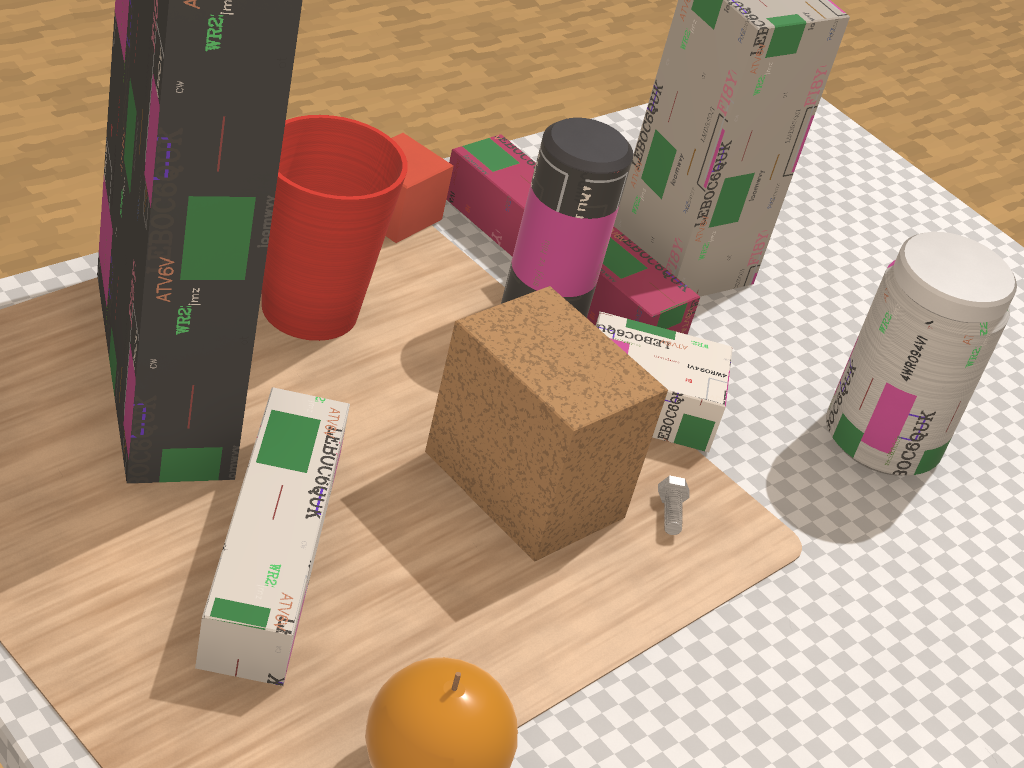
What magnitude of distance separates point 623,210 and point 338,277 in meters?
0.235

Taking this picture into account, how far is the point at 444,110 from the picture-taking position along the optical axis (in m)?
2.836

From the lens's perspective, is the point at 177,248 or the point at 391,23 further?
the point at 391,23

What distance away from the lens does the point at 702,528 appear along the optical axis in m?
1.005

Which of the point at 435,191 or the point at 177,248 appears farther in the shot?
the point at 435,191

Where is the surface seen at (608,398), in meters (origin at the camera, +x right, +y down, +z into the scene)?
(0.049, 0.007, 0.922)

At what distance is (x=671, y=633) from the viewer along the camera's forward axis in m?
0.940

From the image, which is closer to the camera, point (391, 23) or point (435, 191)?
point (435, 191)

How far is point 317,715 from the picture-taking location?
0.855 metres

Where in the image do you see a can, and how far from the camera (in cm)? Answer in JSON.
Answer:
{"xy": [570, 211], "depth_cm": 103.3}

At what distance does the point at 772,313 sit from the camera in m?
1.175

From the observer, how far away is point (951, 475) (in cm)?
108.6

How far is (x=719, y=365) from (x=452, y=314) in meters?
0.167

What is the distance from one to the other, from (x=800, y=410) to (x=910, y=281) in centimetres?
13.4

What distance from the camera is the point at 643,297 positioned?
43.05 inches

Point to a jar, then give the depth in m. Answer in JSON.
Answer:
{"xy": [921, 353], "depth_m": 1.011}

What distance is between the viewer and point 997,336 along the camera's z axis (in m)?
1.014

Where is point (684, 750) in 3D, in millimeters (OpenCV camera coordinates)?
(84, 179, 885)

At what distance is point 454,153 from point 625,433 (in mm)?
311
